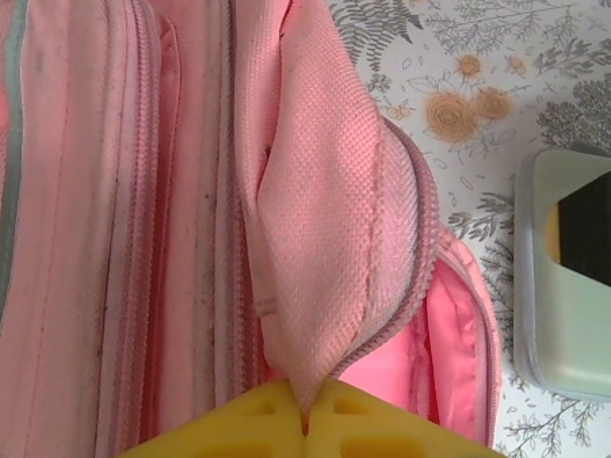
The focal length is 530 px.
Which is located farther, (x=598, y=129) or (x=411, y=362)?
(x=598, y=129)

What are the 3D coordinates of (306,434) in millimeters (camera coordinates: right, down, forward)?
(0, 28, 72)

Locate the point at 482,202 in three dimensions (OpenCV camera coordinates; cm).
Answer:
(13.4, -2.0, 40.1)

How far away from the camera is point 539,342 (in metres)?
0.35

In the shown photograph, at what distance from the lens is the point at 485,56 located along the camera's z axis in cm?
44.8

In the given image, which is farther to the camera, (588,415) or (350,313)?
(588,415)

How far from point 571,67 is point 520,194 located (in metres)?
0.15

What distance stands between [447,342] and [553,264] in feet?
0.41

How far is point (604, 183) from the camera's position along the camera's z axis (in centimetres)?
27.4

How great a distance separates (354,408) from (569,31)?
501 mm

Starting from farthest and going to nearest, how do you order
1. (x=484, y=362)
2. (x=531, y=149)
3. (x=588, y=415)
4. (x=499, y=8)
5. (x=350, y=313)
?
1. (x=499, y=8)
2. (x=531, y=149)
3. (x=588, y=415)
4. (x=484, y=362)
5. (x=350, y=313)

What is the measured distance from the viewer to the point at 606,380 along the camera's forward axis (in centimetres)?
34.2

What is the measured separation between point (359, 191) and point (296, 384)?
0.03 m

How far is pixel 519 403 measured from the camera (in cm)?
35.7

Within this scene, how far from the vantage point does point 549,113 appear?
44.0 centimetres

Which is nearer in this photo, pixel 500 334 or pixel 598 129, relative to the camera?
pixel 500 334

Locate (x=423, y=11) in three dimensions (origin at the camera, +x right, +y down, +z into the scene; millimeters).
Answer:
(102, -188, 451)

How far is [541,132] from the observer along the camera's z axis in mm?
432

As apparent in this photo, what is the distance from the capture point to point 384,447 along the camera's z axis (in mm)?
73

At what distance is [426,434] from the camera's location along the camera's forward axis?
72mm

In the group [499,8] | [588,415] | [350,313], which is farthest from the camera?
[499,8]

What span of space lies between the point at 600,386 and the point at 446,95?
23.8 centimetres

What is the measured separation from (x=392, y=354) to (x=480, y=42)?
0.29 metres
